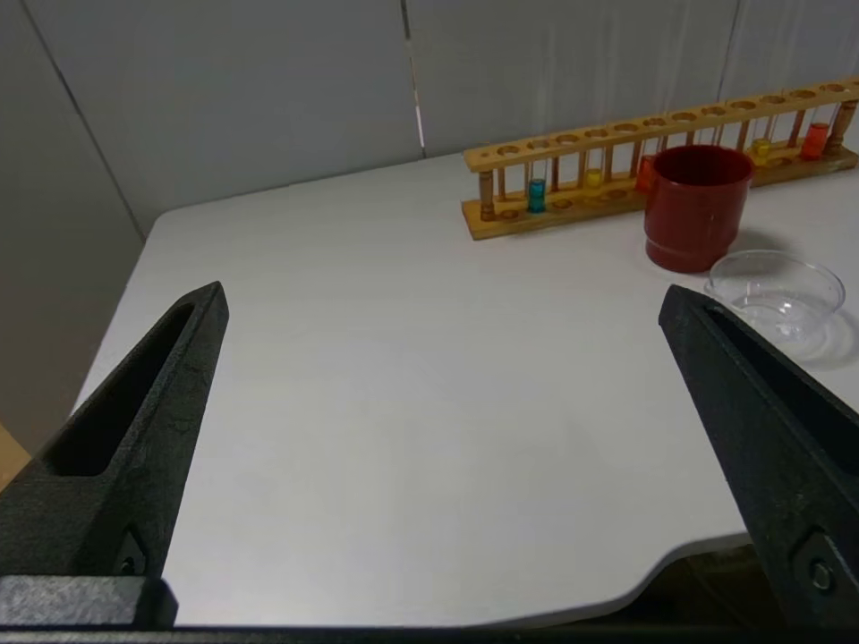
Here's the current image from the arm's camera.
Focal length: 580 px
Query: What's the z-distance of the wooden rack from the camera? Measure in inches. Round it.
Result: About 24 in.
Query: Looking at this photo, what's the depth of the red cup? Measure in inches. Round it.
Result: About 19 in.
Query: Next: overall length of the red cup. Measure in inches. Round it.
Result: About 5 in.
